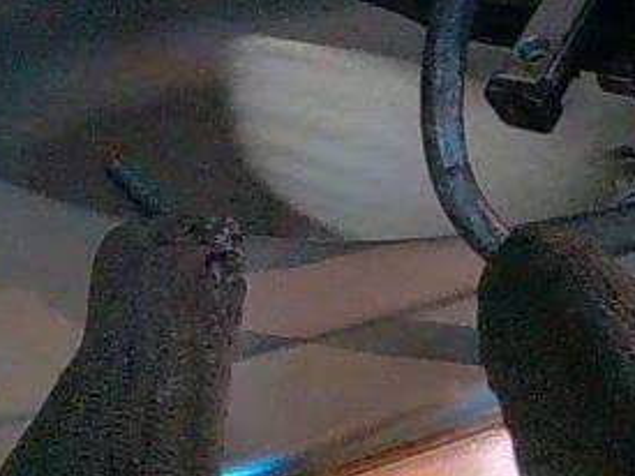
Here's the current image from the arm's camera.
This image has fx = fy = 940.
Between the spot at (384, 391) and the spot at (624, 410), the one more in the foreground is the spot at (624, 410).
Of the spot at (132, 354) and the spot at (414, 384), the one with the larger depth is the spot at (414, 384).
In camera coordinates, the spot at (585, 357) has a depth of 80mm.
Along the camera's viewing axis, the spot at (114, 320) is 79mm out.
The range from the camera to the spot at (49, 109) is 435mm.
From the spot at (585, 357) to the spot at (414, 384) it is 52mm.
